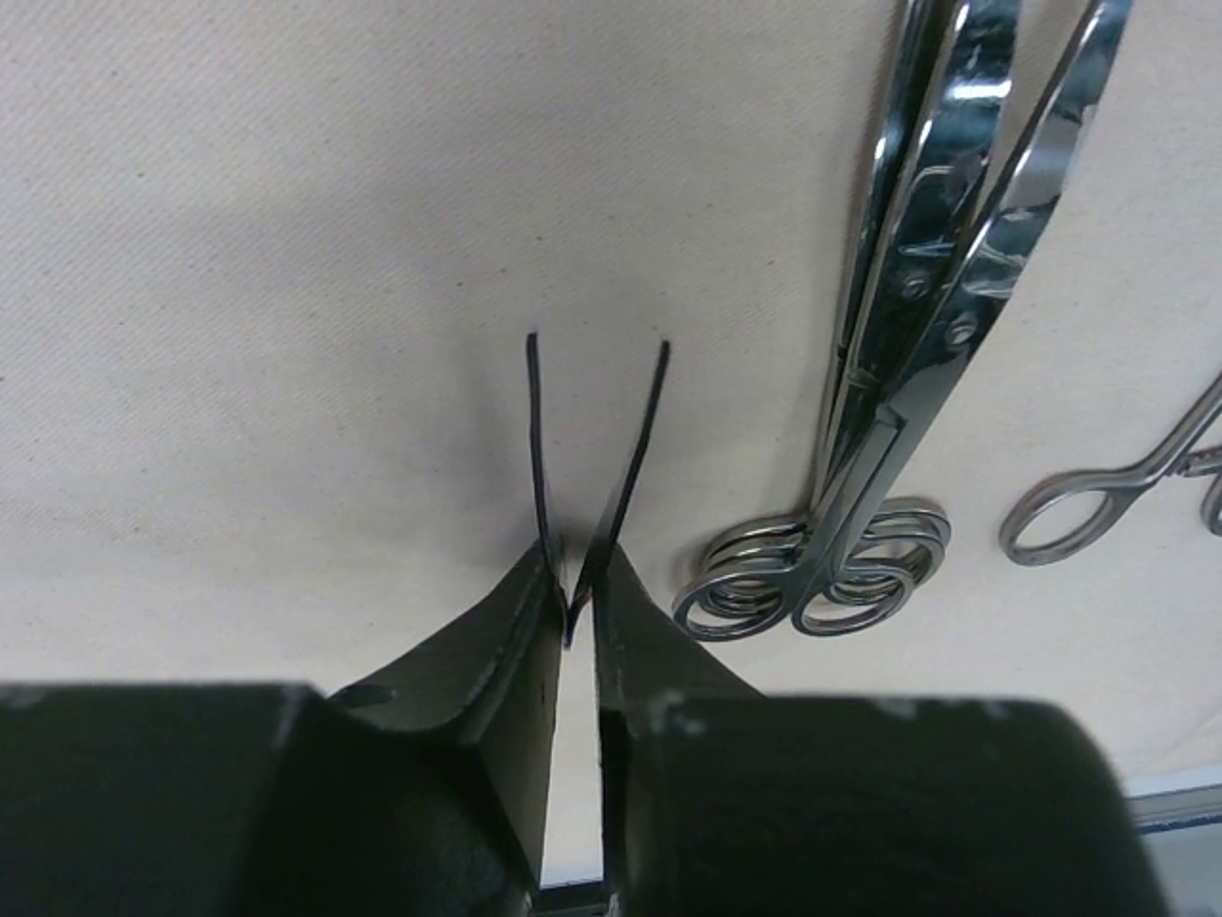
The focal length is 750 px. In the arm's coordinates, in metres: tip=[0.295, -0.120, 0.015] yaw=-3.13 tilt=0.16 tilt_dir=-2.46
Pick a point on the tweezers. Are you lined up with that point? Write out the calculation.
Tweezers: at (541, 459)
Spot straight below the gripper: (581, 553)
Error right in the picture ≈ -0.006 m
Error up in the picture ≈ 0.028 m
Picture right, in the arm's axes = (cos(yaw), sin(yaw)) = (cos(-3.13), sin(-3.13)) = (-1.000, -0.012)
Picture up, in the arm's axes = (-sin(yaw), cos(yaw)) = (0.012, -1.000)
Move = error right · picture right + error up · picture up = -0.006 · (-1.000, -0.012) + 0.028 · (0.012, -1.000) = (0.006, -0.028) m
Target = tip + move = (0.295, -0.120) + (0.006, -0.028) = (0.301, -0.148) m
Distance to move = √(0.006² + (-0.028)²) = 0.029 m
Lined up (within 0.02 m)? 0.029 ≥ 0.02, so no
